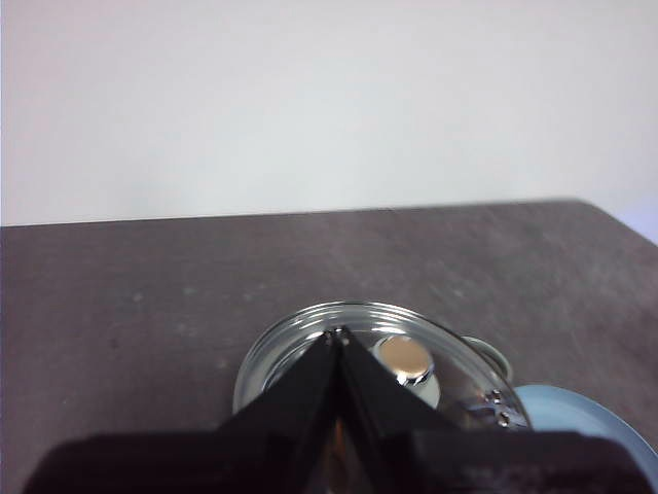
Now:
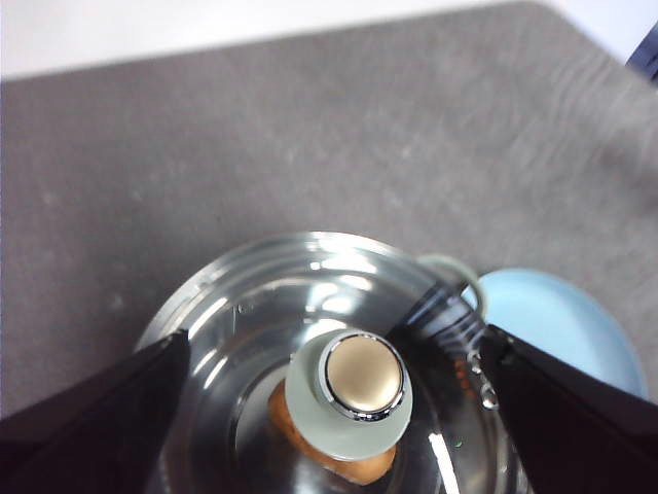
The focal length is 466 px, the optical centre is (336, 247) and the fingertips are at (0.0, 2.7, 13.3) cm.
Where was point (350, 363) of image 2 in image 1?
[395, 350]
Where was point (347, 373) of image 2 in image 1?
[391, 354]
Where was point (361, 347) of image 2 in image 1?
[402, 342]
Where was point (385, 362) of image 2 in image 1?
[418, 353]
